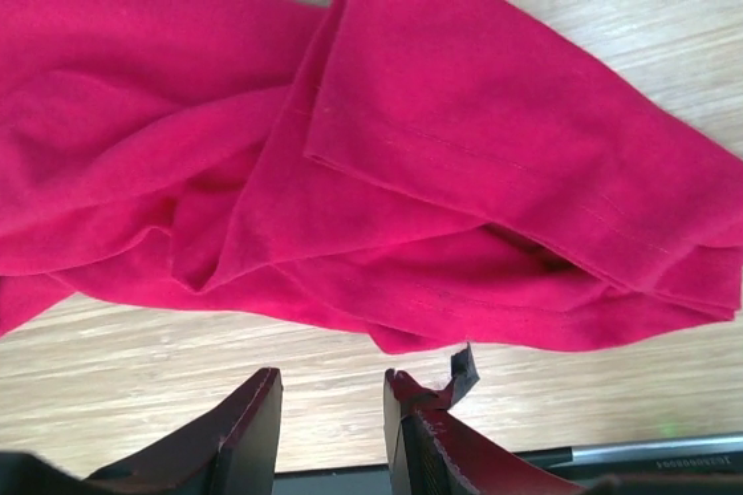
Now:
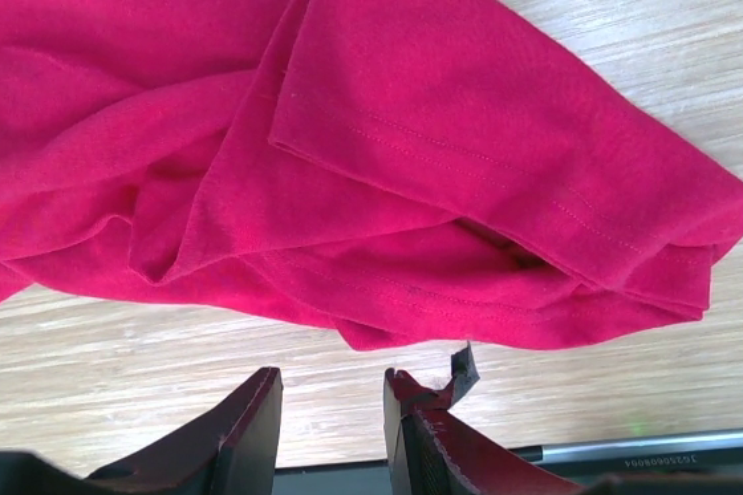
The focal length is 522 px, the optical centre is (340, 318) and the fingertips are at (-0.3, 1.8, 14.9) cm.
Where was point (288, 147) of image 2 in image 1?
[322, 160]
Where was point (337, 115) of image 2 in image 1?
[369, 127]
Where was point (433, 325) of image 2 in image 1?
[462, 329]
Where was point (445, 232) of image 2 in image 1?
[474, 238]
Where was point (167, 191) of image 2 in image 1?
[206, 204]
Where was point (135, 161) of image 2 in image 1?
[175, 175]
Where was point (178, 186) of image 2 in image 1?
[216, 198]
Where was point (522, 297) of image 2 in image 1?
[550, 300]
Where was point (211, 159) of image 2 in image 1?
[249, 173]
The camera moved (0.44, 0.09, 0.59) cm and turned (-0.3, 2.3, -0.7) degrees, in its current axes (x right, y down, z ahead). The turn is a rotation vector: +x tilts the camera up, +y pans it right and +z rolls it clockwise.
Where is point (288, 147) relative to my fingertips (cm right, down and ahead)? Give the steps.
In image 1: (322, 160)
Lens distortion: small
With the camera's turn undone = (322, 160) rotated by (0.3, -2.3, 0.7) degrees = (303, 156)
Parallax in x = 303 − 288 = 15 px
Pixels from centre = 303 − 340 = -37 px
Depth = (focal length × move right − pixels from centre × move ahead) / parallax = (522 × 0.44 − (-37) × 0.59) / 15 = (229.68 − (-21.83)) / 15 = 251.51 / 15 = 16.8 cm
Right of the camera = (x − centre x) × depth / focal length = (288 − 340) × 16.8 / 522 = -1.7 cm
Down from the camera = (y − centre y) × depth / focal length = (147 − 318) × 16.8 / 522 = -5.5 cm
Offset = (right, down, depth) − fingertips = (-1.7, -5.5, 16.8) − (-0.3, 1.8, 14.9) = (-1.4, -7.3, 1.9) cm
Between the fingers? no
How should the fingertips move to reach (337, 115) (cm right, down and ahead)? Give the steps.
In image 1: (369, 127)
Lens distortion: small
With the camera's turn undone = (369, 127) rotated by (0.3, -2.3, 0.7) degrees = (350, 124)
Parallax in x = 350 − 337 = 13 px
Pixels from centre = 350 − 340 = 10 px
Depth = (focal length × move right − pixels from centre × move ahead) / parallax = (522 × 0.44 − 10 × 0.59) / 13 = (229.68 − 5.9) / 13 = 223.78 / 13 = 17.2 cm
Right of the camera = (x − centre x) × depth / focal length = (337 − 340) × 17.2 / 522 = -0.1 cm
Down from the camera = (y − centre y) × depth / focal length = (115 − 318) × 17.2 / 522 = -6.7 cm
Offset = (right, down, depth) − fingertips = (-0.1, -6.7, 17.2) − (-0.3, 1.8, 14.9) = (0.2, -8.5, 2.3) cm
Between the fingers? no
